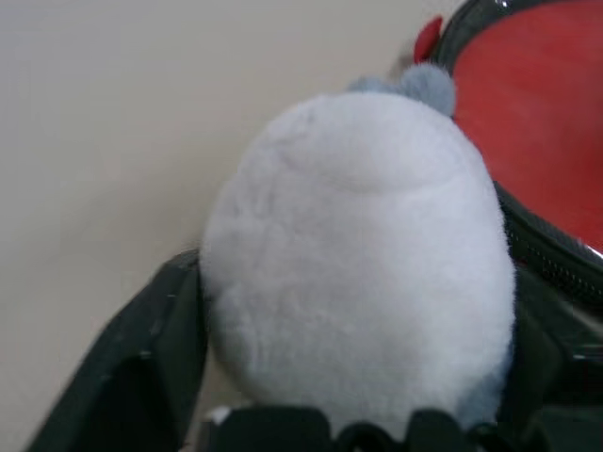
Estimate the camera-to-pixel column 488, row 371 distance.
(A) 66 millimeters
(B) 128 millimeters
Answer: A
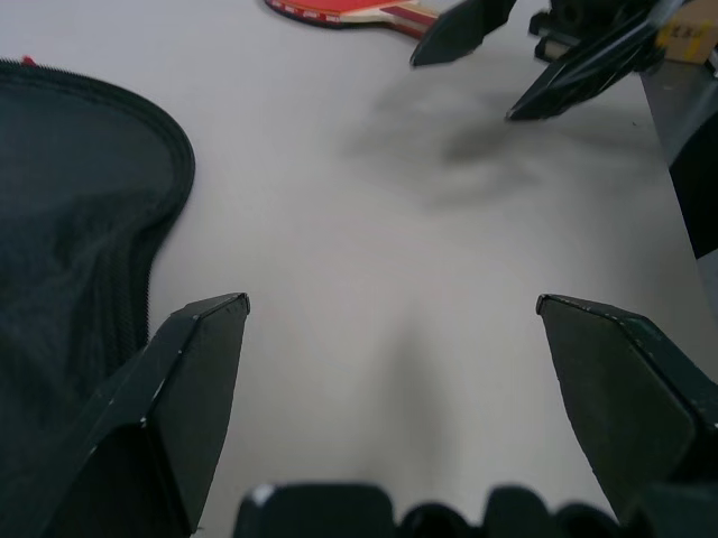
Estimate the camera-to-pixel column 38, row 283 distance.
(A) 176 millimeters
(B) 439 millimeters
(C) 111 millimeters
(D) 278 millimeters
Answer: A
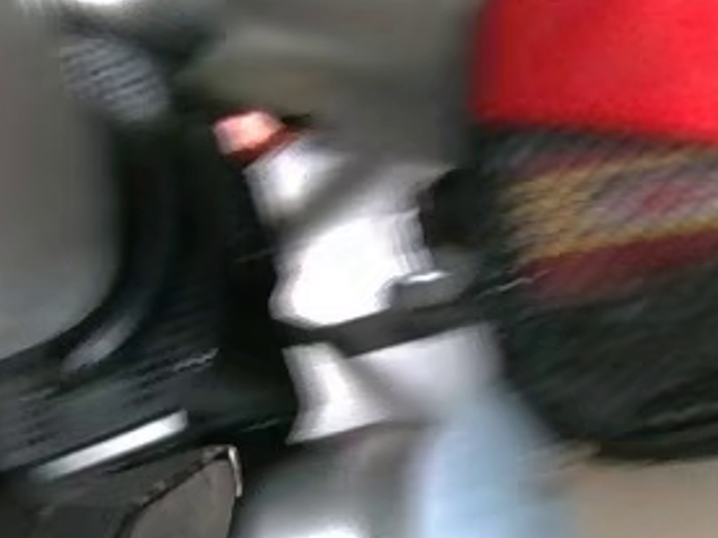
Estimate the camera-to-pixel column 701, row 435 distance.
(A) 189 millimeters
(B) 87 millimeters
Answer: A
